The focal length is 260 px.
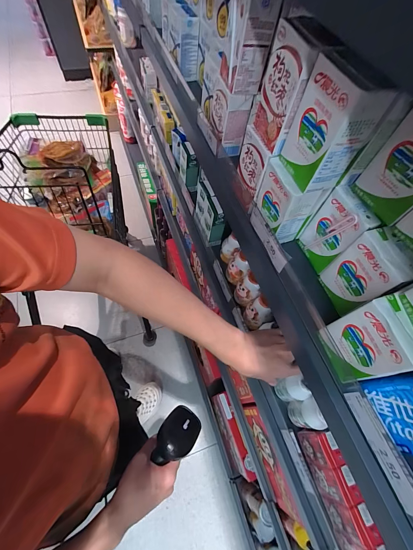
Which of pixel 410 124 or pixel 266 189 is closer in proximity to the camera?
pixel 410 124

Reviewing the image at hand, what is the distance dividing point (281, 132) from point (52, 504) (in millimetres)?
493

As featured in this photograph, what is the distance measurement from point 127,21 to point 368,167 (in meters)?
1.382

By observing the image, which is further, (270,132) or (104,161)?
(104,161)

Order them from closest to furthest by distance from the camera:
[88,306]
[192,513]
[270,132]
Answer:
[270,132] < [192,513] < [88,306]

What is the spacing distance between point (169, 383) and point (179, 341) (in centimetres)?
20.6

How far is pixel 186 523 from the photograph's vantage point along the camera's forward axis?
101.7cm

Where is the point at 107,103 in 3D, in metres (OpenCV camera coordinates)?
(-0.747, -1.295, 1.927)

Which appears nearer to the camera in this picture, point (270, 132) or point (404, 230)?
point (404, 230)

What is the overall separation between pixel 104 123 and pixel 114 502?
1172mm

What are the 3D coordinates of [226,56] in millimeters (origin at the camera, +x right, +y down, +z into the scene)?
(29, -316, 370)

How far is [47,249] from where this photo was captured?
0.819 feet

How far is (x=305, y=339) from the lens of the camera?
1.173ft

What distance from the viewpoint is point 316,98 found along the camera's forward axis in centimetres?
24.2

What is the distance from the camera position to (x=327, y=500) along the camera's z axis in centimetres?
44.6

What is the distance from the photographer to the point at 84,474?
0.330 meters

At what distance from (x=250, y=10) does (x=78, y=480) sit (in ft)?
1.986

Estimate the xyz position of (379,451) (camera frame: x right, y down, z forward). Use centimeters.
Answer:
(17.4, 17.7, 25.6)

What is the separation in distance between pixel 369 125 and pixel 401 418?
0.271m

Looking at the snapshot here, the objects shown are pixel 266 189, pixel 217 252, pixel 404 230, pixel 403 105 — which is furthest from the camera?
pixel 217 252

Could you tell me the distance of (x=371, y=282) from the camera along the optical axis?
0.281 metres

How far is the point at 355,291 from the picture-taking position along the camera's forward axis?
30.3 cm

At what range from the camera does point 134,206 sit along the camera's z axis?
1909mm
